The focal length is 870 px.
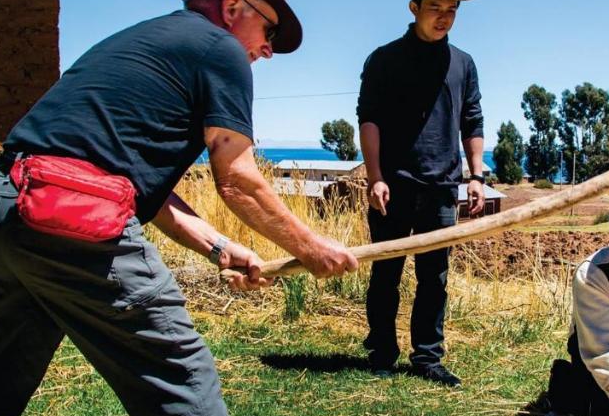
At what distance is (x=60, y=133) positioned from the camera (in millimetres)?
2486

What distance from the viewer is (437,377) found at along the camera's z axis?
4.54 meters

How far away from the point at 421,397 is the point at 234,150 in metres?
2.23

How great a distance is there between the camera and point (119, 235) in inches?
95.4

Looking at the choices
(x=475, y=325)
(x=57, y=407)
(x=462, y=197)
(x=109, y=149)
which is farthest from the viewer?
(x=462, y=197)

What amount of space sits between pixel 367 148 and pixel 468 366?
4.58 ft

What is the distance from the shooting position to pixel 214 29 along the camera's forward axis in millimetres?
2602

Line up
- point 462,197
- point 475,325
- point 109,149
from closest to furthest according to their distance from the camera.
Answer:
point 109,149
point 475,325
point 462,197

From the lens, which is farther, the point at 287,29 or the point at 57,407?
the point at 57,407

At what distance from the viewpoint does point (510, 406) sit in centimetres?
409

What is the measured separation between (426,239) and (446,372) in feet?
6.06

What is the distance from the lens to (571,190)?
2826 millimetres

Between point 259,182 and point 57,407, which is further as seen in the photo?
point 57,407

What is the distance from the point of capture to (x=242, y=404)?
4323 mm

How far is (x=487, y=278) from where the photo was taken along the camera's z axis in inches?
303

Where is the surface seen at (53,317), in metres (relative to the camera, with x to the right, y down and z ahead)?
(-0.70, 0.31, 2.59)

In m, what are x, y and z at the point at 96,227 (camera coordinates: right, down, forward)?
(-0.53, 0.05, 2.37)

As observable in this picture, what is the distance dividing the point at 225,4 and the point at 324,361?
9.25ft

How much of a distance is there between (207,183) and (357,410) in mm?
4798

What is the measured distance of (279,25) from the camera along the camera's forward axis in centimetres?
288

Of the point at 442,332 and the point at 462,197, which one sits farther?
the point at 462,197

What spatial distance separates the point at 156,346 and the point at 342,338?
3288mm

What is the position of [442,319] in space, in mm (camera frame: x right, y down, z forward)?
(740, 601, 4612)
